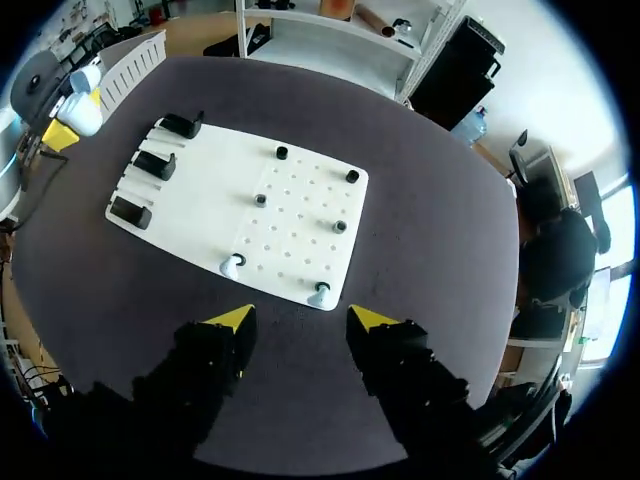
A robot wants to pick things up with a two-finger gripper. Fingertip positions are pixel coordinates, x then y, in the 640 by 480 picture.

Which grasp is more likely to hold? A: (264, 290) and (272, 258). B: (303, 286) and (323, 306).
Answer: B

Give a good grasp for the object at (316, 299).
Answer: [[305, 282], [326, 307]]

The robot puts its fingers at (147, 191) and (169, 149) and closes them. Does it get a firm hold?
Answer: Yes

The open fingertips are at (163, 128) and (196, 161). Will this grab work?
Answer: No

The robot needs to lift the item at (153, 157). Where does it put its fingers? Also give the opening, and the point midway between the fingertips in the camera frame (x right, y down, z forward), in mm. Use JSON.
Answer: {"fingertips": [[151, 185], [169, 154]], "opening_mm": 42, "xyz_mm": [-169, -73, 191]}

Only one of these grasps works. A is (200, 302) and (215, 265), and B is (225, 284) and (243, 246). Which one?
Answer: B

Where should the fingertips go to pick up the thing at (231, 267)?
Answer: [[216, 261], [255, 271]]

